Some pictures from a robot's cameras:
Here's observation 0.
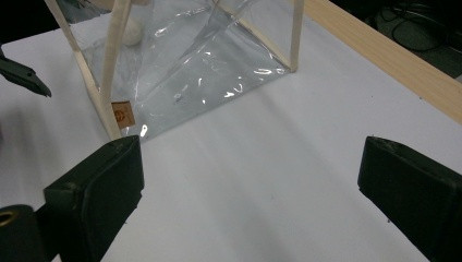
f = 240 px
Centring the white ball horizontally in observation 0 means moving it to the right.
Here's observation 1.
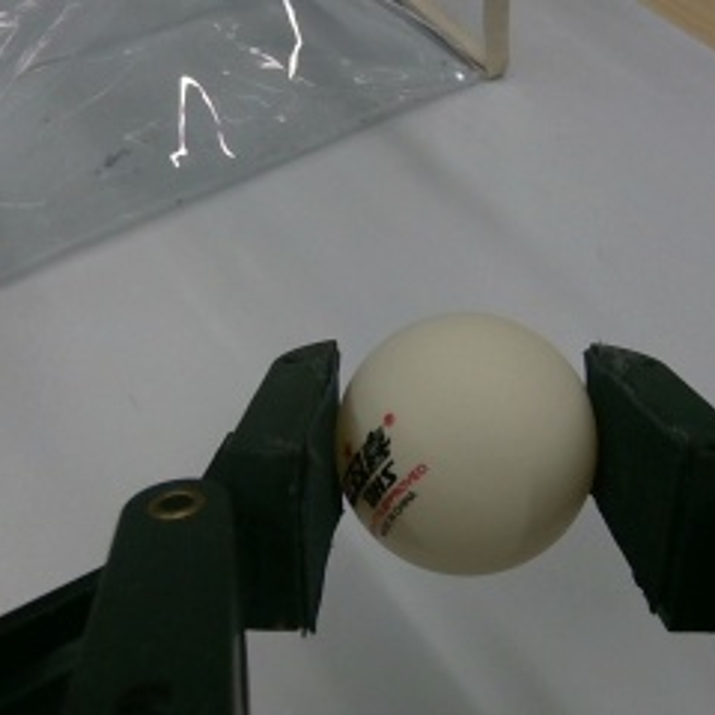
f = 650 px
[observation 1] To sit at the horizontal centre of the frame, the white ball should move left.
